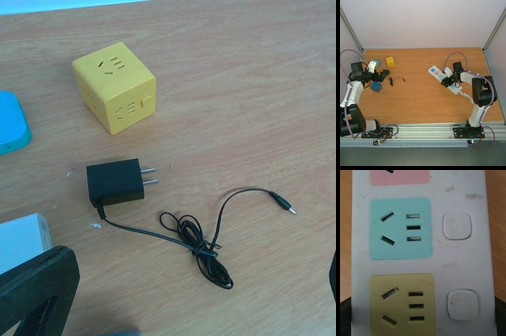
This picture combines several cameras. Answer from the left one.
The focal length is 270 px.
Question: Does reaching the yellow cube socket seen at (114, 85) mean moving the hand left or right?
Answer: Left

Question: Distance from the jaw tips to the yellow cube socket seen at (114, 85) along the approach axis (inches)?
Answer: About 7.5 inches

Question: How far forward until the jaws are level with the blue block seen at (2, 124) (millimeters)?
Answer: About 181 millimeters

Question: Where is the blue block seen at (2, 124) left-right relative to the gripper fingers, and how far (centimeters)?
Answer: 19.9 centimeters left

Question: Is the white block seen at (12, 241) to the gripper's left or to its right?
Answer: Left

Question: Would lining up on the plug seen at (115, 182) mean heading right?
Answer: No

